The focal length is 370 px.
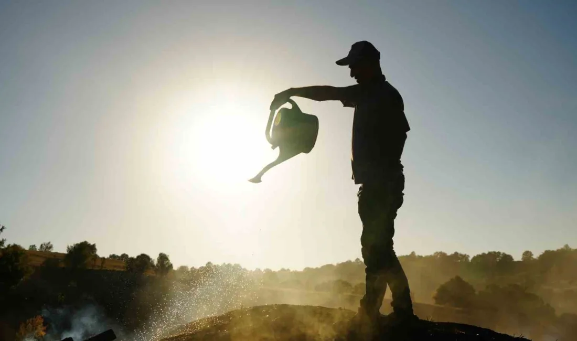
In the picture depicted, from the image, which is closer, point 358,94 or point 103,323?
point 358,94

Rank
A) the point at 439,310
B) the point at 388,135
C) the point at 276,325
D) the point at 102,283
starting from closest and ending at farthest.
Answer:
the point at 388,135, the point at 276,325, the point at 439,310, the point at 102,283

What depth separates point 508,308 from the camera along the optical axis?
57438 millimetres

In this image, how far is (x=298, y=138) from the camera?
4.94 meters

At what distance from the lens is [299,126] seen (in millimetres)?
4969

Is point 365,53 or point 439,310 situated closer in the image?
point 365,53

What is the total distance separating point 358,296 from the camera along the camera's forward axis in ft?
205

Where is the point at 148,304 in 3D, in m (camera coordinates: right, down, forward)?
(-26.93, 25.72, 70.94)

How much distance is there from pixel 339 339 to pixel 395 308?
0.78m

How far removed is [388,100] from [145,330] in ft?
213

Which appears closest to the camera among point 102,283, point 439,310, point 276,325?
point 276,325

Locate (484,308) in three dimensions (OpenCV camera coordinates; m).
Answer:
(30.41, 21.32, 57.00)

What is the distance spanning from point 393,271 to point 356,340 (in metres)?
0.86

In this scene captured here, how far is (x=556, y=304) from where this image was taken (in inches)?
2739

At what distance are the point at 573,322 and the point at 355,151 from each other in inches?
2521

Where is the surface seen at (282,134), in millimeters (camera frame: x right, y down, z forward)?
(-74, -485, 4965)

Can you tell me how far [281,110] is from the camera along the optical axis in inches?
201

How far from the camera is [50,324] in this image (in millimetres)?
53688

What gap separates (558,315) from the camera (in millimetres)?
56250

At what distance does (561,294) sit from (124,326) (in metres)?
82.7

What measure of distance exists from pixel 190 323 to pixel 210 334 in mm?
2892

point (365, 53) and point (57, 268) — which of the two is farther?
point (57, 268)

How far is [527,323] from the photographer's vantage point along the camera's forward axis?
5094 cm
